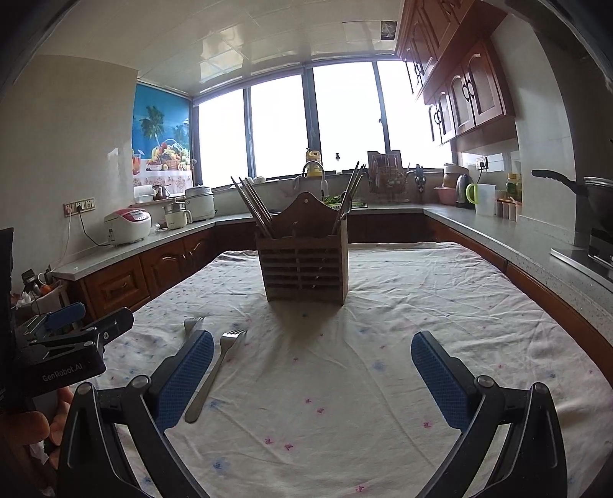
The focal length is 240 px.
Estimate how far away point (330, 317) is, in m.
0.350
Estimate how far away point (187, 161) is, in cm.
213.5
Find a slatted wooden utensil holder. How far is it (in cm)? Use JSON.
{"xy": [303, 265], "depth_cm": 38.4}
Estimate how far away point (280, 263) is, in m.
0.395
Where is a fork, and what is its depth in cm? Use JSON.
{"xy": [235, 338], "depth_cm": 29.1}
